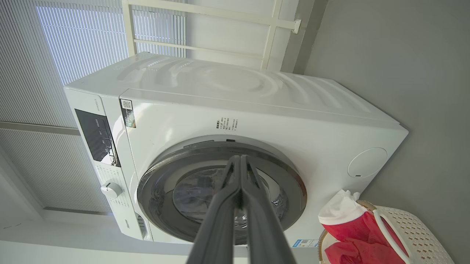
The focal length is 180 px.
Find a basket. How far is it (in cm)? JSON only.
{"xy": [426, 251], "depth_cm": 28.2}
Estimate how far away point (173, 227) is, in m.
0.540
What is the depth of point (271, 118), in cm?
37.4
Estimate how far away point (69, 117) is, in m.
1.139
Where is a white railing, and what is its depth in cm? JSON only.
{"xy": [271, 21], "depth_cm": 92.4}
